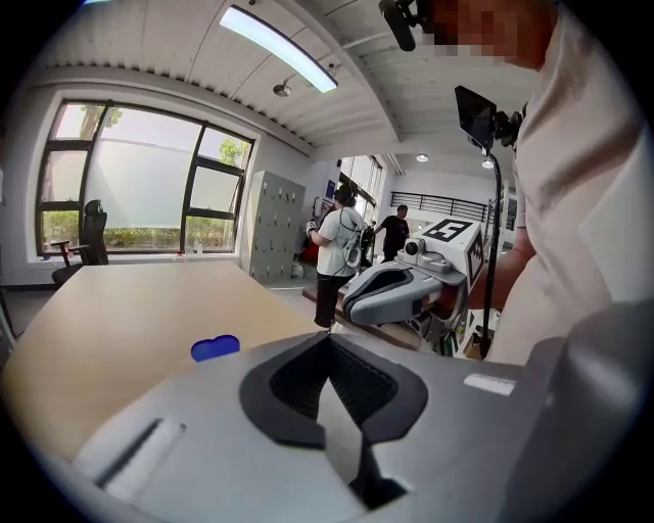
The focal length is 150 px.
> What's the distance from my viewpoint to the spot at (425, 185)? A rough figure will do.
509 centimeters
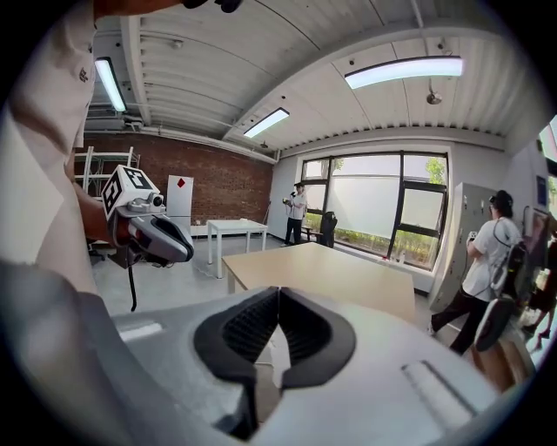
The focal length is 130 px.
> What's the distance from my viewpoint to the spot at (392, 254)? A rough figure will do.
228 centimeters
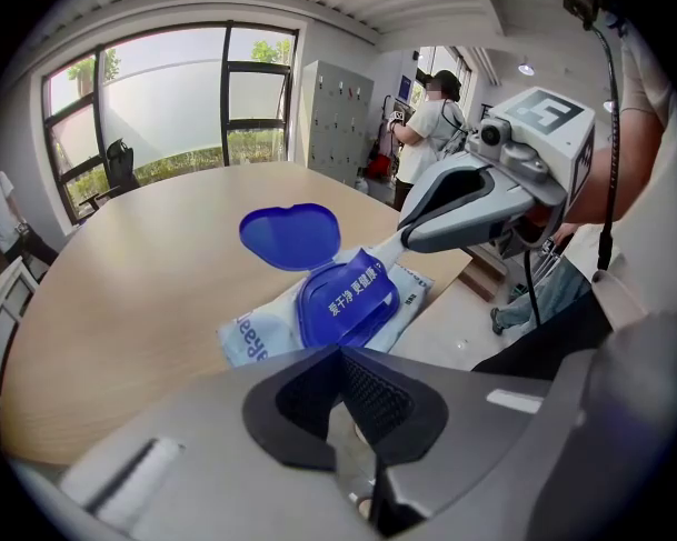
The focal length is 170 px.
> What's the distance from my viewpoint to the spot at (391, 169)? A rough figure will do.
309 centimeters
